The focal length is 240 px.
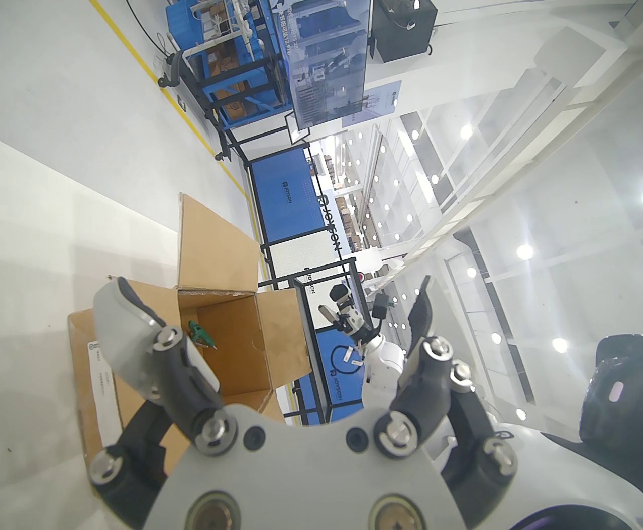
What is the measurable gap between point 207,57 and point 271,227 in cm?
211.8

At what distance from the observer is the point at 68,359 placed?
10.89 inches

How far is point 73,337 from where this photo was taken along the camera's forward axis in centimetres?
28.4

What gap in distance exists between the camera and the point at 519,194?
405.0cm

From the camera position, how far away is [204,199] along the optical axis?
2154mm

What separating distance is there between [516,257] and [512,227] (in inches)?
21.20

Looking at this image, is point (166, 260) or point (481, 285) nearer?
point (166, 260)

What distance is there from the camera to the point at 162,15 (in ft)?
6.76

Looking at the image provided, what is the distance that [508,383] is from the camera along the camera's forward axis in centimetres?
435.2

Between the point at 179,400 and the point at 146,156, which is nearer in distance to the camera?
the point at 179,400

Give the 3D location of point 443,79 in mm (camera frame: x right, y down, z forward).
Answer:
(1864, -2594, 3121)

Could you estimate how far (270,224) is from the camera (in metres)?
3.60

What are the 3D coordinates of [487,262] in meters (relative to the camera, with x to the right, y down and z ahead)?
(3.587, -0.139, 4.678)

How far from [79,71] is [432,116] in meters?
5.09

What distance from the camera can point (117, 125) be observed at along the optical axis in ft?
4.23

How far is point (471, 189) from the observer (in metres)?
4.13

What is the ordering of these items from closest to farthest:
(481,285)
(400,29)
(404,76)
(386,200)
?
1. (400,29)
2. (404,76)
3. (481,285)
4. (386,200)

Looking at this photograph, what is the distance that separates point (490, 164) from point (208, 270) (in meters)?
5.13

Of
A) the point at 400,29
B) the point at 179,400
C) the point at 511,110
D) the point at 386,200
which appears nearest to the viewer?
the point at 179,400

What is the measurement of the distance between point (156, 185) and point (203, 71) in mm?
1947

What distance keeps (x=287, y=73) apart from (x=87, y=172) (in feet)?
6.36

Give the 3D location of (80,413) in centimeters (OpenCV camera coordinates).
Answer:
(-28.0, 17.9, 27.4)

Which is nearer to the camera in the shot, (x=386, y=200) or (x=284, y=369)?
(x=284, y=369)
